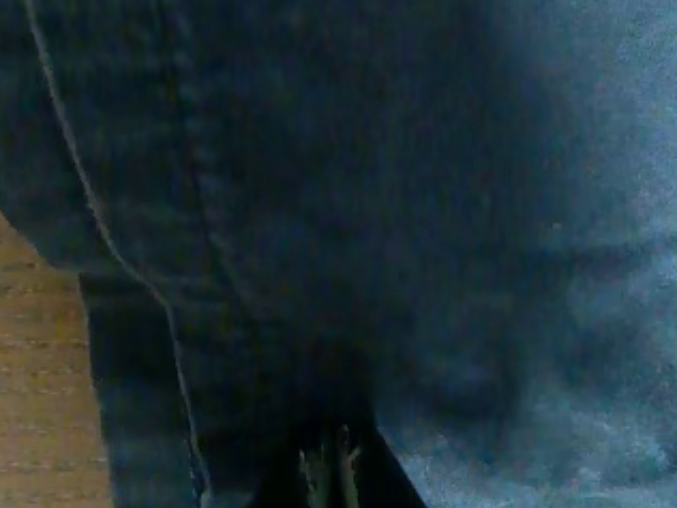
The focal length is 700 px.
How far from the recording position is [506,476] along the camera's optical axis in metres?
0.109

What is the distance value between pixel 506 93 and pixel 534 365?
1.60 inches

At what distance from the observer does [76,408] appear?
0.091 metres

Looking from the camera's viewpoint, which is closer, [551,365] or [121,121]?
[121,121]

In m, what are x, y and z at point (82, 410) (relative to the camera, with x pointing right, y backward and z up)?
(-0.033, -0.091, -0.020)

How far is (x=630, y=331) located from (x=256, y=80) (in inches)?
2.71

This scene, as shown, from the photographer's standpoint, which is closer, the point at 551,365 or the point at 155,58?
the point at 155,58

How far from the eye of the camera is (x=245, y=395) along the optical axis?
0.311 ft

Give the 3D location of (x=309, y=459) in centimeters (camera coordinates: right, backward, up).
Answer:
(-0.3, -8.3, -2.4)

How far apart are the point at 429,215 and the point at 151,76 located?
0.041m

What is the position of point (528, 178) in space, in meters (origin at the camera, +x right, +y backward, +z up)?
(0.027, -0.099, 0.011)

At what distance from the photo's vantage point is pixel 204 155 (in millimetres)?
88

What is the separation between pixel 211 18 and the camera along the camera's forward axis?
8.5 centimetres

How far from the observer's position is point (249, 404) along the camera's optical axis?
9.5 cm

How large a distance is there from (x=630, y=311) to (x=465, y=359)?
2.8 centimetres

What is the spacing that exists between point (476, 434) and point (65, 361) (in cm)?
6.0

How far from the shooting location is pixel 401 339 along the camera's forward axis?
9.9 centimetres

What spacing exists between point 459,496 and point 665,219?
53mm

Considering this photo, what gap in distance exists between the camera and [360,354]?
0.098m

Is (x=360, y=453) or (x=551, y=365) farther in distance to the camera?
(x=551, y=365)

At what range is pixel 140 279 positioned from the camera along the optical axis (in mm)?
88
